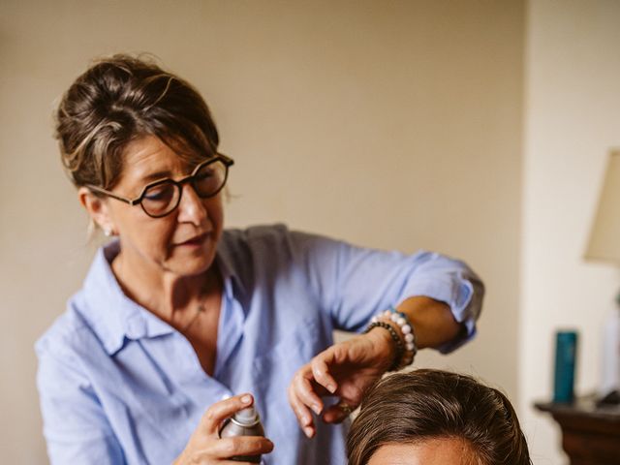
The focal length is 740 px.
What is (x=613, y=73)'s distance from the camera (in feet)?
9.30

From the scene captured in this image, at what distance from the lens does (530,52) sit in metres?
3.03

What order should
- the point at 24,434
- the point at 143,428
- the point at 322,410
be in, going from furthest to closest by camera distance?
the point at 24,434 → the point at 143,428 → the point at 322,410

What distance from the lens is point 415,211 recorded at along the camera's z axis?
8.20 ft

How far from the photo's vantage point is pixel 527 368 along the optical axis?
3109 mm

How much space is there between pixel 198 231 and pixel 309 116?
942 mm

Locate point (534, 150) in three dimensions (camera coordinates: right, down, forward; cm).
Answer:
(92, -34, 304)

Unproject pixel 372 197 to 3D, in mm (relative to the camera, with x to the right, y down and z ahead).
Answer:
(195, -110, 2311)

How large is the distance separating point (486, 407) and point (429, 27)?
1747 millimetres

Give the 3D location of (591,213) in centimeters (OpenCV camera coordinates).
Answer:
(111, -7, 291)

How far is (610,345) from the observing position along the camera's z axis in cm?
248

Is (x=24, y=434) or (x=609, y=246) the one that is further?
(x=609, y=246)

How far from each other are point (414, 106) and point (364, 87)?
0.27m

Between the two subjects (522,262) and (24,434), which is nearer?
(24,434)

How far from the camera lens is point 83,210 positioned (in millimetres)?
1500

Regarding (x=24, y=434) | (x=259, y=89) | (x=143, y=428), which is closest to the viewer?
(x=143, y=428)

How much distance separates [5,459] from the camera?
1450 millimetres

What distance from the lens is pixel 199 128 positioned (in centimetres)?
118

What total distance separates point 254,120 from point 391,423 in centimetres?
100

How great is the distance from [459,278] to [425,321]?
127 mm

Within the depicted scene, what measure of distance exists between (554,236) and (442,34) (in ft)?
3.22

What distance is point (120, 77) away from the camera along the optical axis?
117 centimetres

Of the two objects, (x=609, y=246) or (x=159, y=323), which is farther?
(x=609, y=246)
